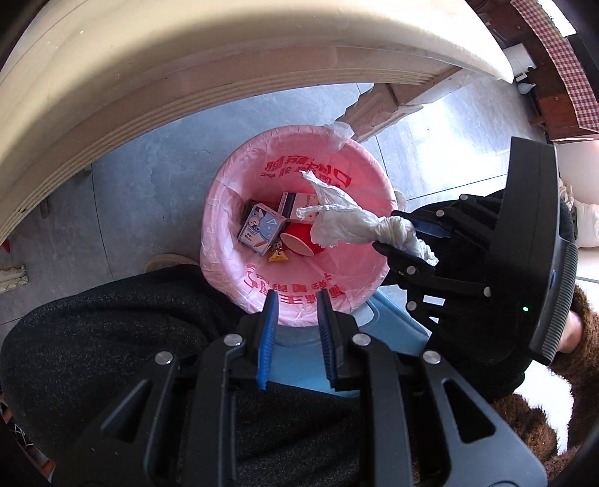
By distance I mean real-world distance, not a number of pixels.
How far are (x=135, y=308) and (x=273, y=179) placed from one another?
305 mm

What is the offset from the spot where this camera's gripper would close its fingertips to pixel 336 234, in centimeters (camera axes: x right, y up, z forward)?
(3.3, 4.0, 7.4)

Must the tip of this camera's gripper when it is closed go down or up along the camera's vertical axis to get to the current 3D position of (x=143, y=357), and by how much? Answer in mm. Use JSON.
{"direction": "down", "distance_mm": 56}

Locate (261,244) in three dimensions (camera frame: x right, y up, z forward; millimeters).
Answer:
(-74, -7, 442)

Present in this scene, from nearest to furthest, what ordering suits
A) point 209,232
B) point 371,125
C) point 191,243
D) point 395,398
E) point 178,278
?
point 395,398 → point 209,232 → point 178,278 → point 371,125 → point 191,243

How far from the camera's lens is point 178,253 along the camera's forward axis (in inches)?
19.19

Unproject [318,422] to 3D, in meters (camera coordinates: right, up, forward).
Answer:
(0.015, -0.156, 0.152)

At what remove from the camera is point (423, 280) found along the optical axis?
14.6cm

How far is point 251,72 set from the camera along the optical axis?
0.12 meters

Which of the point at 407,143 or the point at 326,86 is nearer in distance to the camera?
the point at 326,86

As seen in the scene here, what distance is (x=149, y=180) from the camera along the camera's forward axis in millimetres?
454

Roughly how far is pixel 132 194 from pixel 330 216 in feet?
1.66

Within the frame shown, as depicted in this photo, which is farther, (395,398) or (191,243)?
(191,243)

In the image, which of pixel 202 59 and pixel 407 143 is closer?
pixel 202 59

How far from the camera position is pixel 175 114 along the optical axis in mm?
145

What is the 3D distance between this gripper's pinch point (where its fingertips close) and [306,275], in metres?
0.29

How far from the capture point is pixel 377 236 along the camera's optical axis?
0.18 m

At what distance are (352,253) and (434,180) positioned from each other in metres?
0.49

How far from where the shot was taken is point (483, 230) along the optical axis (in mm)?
128

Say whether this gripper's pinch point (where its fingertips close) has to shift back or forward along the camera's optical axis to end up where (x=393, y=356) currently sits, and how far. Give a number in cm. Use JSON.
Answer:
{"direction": "back", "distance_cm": 6.5}

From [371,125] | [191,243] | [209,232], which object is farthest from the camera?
[191,243]

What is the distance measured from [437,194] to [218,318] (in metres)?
0.71

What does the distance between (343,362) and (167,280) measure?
272 mm

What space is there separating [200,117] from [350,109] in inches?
13.91

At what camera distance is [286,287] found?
14.77 inches

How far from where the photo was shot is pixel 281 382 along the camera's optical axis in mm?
280

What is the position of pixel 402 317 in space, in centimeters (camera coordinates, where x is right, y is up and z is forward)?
(19.7, -14.7, 39.6)
